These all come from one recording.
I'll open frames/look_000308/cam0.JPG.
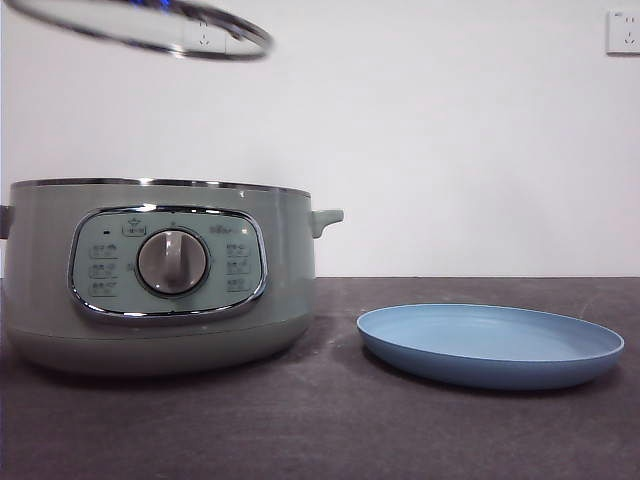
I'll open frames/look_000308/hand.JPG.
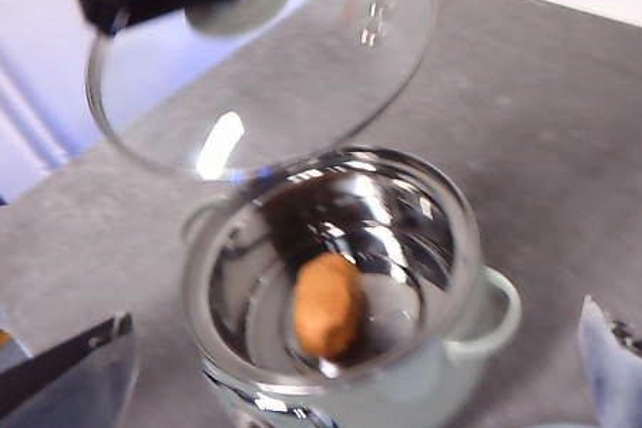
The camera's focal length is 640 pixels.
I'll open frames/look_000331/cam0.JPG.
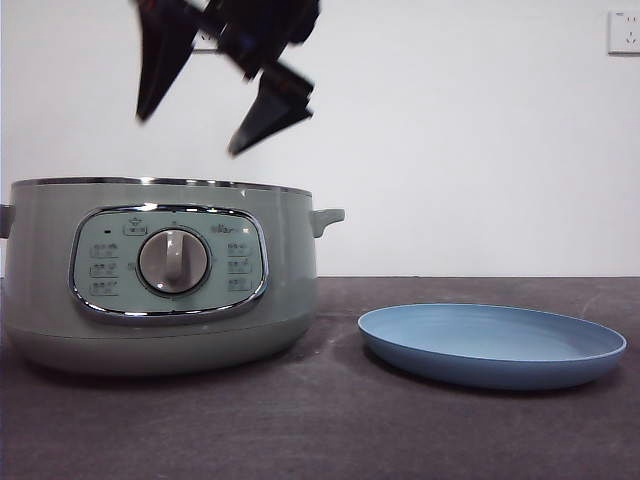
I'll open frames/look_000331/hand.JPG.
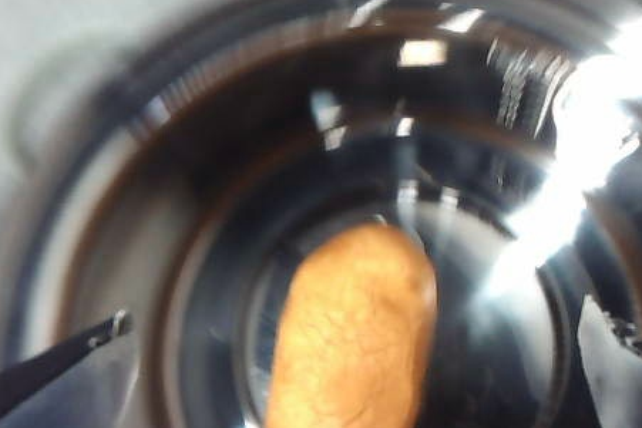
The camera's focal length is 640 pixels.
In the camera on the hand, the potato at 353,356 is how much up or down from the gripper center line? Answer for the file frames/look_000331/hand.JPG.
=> Just 4.2 centimetres down.
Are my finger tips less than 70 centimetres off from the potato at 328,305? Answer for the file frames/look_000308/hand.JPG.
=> Yes.
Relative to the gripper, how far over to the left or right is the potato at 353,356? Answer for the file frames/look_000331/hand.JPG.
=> I'd say 0.3 centimetres left.
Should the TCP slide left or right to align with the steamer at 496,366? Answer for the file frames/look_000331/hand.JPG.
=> Hmm, right.
